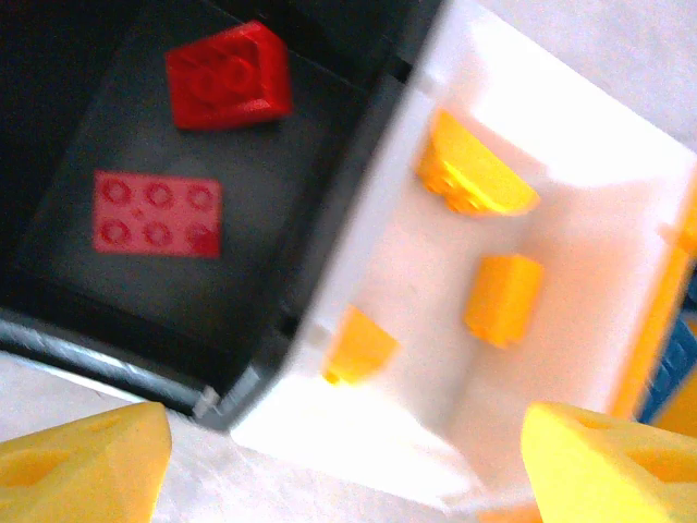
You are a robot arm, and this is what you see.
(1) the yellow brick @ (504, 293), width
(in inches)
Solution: The width of the yellow brick @ (504, 293) is 1.3 inches.
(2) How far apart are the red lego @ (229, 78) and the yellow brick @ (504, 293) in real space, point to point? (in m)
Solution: The actual distance between the red lego @ (229, 78) and the yellow brick @ (504, 293) is close to 0.157 metres.
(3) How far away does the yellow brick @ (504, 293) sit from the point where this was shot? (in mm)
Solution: From the viewpoint of this photo, the yellow brick @ (504, 293) is 205 millimetres away.
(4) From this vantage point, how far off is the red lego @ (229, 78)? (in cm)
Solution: The camera sees the red lego @ (229, 78) at a depth of 17.7 centimetres.
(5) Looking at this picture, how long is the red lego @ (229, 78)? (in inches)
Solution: In real life, the red lego @ (229, 78) is about 2.1 inches long.
